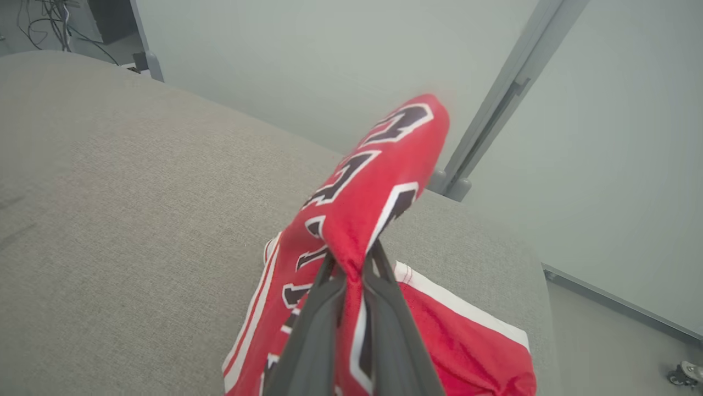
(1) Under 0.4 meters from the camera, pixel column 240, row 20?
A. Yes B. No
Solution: B
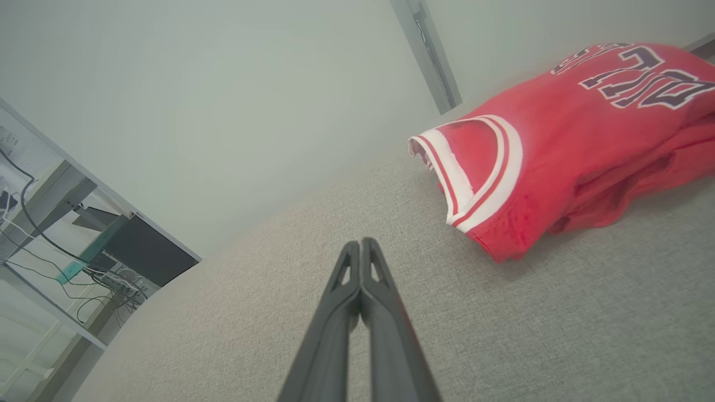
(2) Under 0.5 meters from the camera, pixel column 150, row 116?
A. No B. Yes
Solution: A
